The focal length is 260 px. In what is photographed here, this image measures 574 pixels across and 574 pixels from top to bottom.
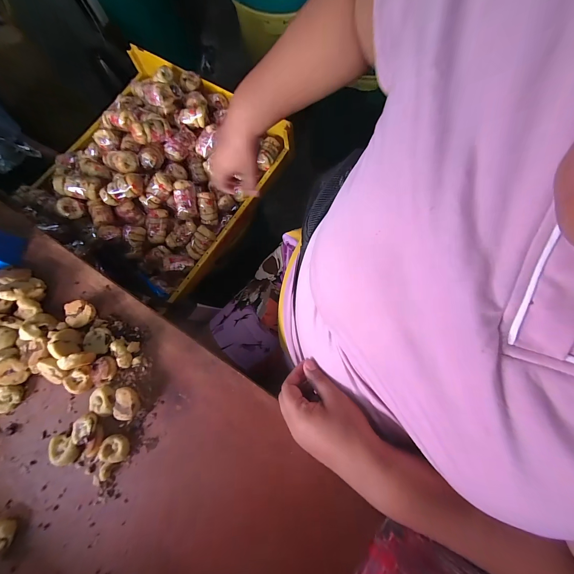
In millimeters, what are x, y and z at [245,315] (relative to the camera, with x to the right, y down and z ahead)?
(-80, 54, 503)

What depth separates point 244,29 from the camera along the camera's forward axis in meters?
1.06

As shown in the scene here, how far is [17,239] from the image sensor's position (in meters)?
0.43

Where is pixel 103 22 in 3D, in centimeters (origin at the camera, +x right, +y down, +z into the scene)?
(-94.2, -135.8, 136.2)

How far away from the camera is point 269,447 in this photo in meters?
0.35

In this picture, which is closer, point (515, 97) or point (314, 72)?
point (515, 97)

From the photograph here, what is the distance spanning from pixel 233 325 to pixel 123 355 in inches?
7.31

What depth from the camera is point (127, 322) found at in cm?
40.9

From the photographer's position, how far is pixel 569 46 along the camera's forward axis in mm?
104

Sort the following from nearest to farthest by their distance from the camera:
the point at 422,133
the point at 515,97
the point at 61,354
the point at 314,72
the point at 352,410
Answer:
1. the point at 515,97
2. the point at 422,133
3. the point at 352,410
4. the point at 314,72
5. the point at 61,354

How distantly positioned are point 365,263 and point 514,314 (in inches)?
3.60

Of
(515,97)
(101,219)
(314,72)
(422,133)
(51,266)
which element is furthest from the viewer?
(101,219)

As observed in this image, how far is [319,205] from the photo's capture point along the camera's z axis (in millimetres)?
417

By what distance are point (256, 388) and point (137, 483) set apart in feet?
0.63

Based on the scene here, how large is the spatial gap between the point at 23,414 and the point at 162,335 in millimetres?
219

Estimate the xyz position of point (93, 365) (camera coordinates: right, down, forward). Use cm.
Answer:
(-27.5, 11.2, 37.7)

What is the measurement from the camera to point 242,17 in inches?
38.96

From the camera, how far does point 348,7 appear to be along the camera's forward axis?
273mm

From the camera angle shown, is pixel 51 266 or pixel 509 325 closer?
pixel 509 325

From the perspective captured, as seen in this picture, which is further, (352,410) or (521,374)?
(352,410)

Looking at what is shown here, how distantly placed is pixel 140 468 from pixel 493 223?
46.2 cm

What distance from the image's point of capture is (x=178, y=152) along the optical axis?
56.6 centimetres

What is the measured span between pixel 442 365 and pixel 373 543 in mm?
290
